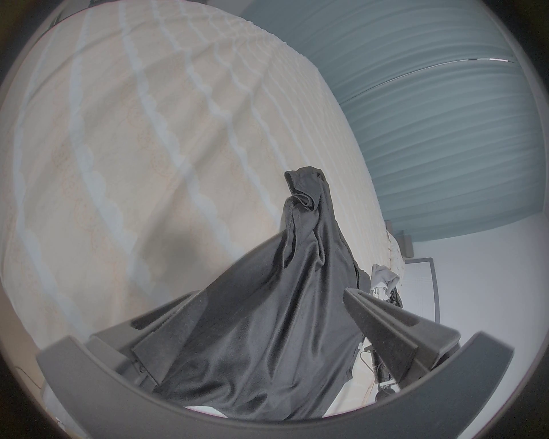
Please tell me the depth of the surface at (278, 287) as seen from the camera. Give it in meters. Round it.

approximately 0.17 m

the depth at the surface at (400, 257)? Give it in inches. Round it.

approximately 43 in

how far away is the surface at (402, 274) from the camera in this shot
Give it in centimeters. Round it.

approximately 109 cm

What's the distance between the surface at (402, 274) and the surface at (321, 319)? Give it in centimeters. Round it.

approximately 146 cm

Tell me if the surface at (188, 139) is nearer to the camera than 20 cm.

yes

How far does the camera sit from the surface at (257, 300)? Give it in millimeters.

approximately 150 mm

